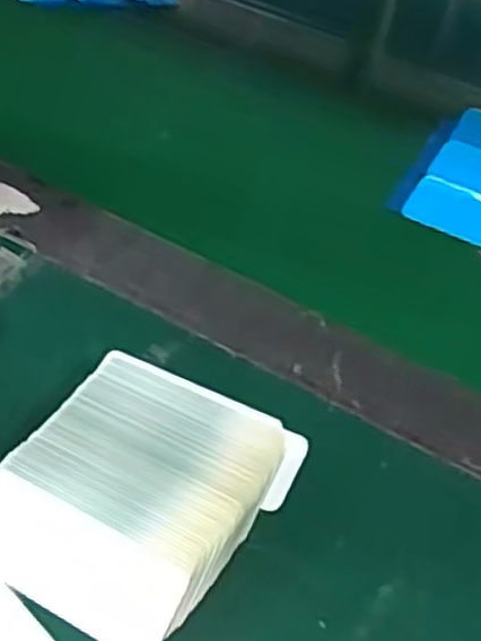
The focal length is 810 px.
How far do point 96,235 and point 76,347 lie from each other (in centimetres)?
7.2

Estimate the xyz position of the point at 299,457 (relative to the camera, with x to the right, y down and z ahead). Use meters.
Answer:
(0.023, 0.055, 0.321)

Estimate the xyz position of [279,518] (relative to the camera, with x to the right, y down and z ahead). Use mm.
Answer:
(15, 76, 307)

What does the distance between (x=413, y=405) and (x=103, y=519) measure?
0.476 ft

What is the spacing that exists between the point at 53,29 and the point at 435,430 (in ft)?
1.21

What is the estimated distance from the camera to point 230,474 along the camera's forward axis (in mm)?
291

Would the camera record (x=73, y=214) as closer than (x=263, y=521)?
No

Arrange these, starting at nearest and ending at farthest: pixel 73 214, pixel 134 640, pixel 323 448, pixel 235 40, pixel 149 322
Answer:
1. pixel 134 640
2. pixel 323 448
3. pixel 149 322
4. pixel 73 214
5. pixel 235 40

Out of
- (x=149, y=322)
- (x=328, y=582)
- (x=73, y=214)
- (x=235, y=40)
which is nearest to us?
(x=328, y=582)

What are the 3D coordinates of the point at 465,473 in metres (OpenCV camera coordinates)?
(0.090, 0.062, 0.331)

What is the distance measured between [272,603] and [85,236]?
0.21 metres

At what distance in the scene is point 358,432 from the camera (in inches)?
13.18

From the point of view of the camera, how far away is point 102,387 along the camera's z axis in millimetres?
315

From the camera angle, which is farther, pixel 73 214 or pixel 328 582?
pixel 73 214

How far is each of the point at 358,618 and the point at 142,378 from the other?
12.3 cm

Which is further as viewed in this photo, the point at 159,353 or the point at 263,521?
the point at 159,353

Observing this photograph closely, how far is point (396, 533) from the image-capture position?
0.31 m

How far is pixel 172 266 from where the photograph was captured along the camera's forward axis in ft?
1.27

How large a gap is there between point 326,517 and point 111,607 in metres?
0.09

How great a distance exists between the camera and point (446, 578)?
30.0cm

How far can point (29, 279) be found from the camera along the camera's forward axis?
38.1cm

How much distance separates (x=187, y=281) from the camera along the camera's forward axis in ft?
1.25

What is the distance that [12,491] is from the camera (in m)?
0.28
